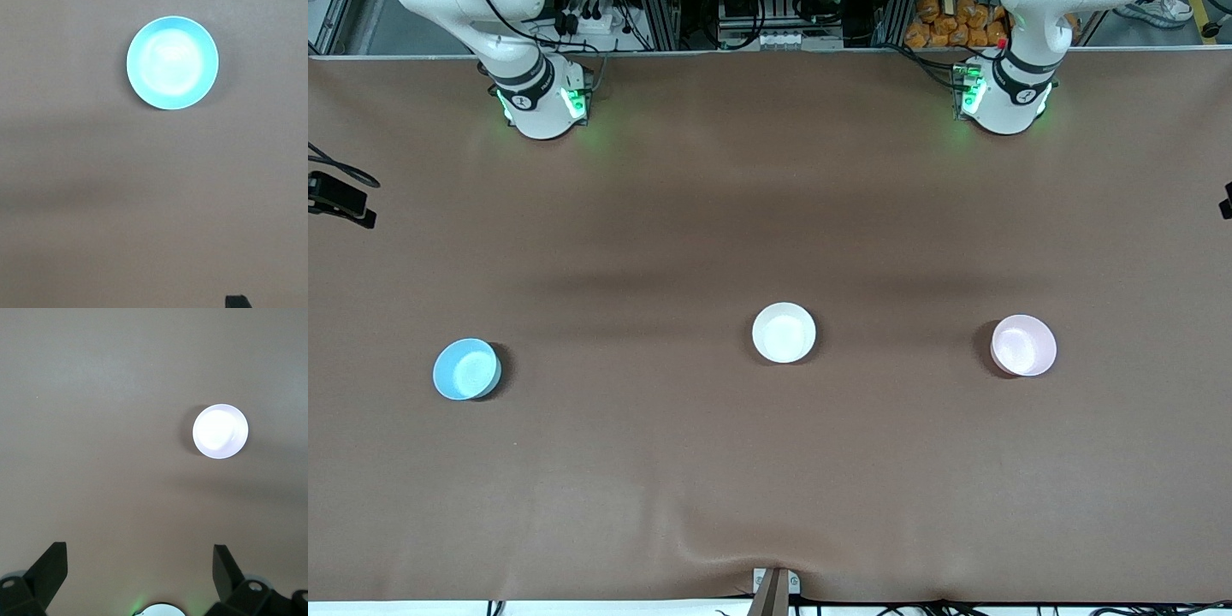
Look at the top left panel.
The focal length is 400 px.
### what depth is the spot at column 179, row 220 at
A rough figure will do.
I'd say 62 centimeters.

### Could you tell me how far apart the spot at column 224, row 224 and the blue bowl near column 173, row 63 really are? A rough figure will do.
Roughly 25 centimeters in a straight line.

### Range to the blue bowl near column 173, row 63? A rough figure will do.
56 centimeters from the camera.

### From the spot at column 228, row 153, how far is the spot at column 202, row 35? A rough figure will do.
My estimate is 17 centimeters.

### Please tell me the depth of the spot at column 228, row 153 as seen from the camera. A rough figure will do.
The spot at column 228, row 153 sits about 60 centimeters away.

